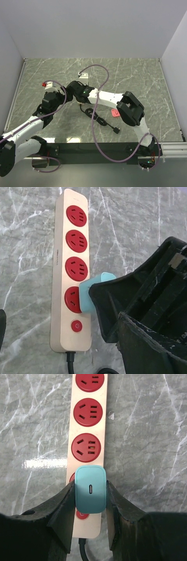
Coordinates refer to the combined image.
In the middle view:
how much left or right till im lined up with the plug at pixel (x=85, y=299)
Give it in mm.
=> 24 mm right
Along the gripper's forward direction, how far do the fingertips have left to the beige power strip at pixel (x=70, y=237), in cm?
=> 17.4 cm
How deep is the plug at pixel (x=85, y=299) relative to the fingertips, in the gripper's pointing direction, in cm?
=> 7.5 cm
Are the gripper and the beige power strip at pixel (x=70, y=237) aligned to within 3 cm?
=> nope
